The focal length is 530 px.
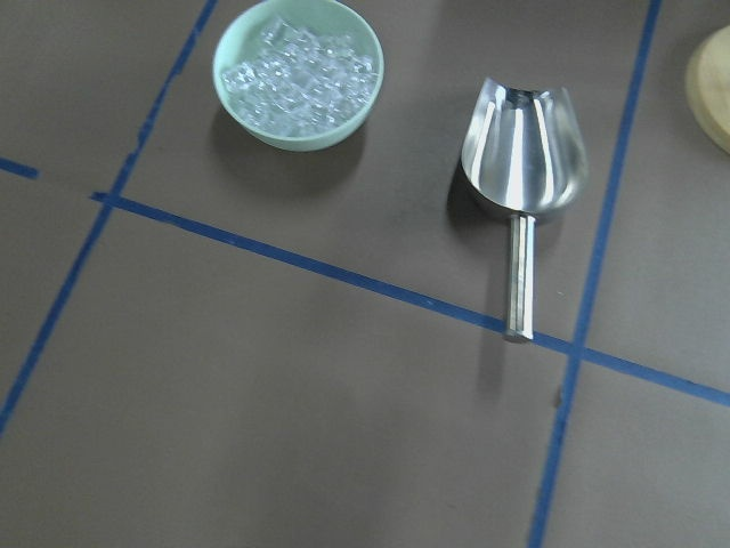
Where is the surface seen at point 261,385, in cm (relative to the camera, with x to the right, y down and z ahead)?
(-8.0, 8.7, 40.6)

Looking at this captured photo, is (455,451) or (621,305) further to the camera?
(621,305)

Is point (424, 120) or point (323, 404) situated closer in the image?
point (323, 404)

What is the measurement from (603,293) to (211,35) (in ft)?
1.37

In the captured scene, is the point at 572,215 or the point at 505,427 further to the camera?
the point at 572,215

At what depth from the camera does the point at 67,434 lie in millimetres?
397

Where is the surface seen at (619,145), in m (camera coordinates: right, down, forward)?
(0.221, -0.110, 0.459)

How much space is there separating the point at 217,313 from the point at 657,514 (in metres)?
0.36

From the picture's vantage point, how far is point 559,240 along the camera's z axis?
435mm

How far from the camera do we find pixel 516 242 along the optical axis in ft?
1.27

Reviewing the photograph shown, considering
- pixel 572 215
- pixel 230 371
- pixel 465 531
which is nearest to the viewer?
pixel 465 531

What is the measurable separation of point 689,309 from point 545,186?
153mm

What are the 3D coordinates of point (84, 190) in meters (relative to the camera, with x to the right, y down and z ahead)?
(-0.241, -0.070, 0.452)

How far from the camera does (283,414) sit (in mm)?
399

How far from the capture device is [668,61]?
483 millimetres

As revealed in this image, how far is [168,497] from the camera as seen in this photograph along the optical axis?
0.38m

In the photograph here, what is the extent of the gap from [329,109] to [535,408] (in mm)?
288

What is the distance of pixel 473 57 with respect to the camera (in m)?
0.48

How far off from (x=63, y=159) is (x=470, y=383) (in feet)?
1.29

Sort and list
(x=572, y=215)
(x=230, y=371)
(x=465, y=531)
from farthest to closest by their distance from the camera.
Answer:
(x=572, y=215) > (x=230, y=371) > (x=465, y=531)

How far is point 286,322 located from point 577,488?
0.25m

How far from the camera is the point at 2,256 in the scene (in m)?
0.44

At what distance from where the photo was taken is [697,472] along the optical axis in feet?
1.26
